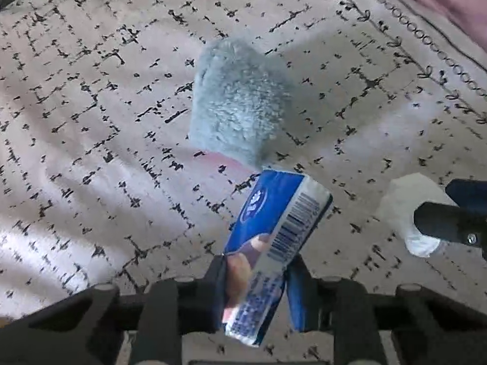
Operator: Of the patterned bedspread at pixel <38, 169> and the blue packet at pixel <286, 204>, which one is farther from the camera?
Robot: patterned bedspread
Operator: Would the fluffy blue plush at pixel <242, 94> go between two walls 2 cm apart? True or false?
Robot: false
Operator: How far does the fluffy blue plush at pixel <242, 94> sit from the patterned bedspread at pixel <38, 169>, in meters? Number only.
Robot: 0.18
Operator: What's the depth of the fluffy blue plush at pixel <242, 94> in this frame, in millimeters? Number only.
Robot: 216
